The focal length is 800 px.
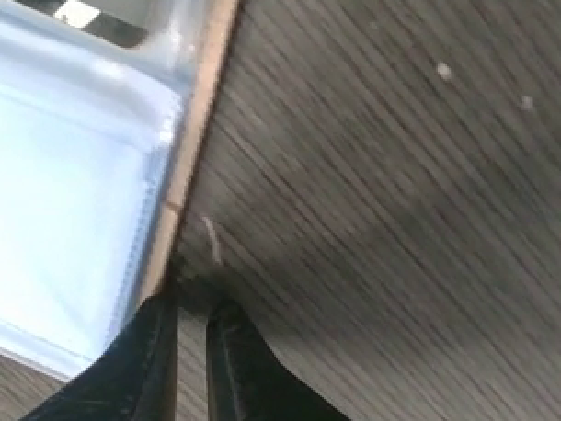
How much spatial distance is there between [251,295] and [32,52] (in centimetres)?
5.8

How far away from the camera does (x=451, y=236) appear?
0.410 feet

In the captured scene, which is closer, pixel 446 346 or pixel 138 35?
pixel 138 35

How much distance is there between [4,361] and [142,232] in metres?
0.074

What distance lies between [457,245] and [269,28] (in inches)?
1.75

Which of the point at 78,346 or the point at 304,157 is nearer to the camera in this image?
the point at 304,157

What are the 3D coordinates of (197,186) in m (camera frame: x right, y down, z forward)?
(-0.014, -0.004, 0.132)

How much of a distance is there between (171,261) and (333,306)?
0.098 ft

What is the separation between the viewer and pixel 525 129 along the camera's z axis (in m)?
0.111

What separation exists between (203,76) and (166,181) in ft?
0.062

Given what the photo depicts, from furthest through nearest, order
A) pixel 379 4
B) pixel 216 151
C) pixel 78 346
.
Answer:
pixel 78 346, pixel 216 151, pixel 379 4

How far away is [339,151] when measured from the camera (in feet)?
0.396

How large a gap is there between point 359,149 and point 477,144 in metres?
0.017

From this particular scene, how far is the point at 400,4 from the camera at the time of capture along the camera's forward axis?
105 mm

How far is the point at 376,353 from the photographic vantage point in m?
0.145

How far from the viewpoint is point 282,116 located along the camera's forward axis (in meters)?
0.120

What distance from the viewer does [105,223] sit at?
12.7 cm

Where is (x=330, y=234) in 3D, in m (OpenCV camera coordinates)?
(0.008, 0.004, 0.131)

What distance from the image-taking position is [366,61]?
0.364 feet

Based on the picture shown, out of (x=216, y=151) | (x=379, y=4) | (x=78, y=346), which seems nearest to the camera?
(x=379, y=4)

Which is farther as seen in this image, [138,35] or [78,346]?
[78,346]

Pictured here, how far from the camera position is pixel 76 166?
0.400 feet

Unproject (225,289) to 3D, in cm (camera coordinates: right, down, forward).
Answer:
(-1.0, 1.4, 14.5)
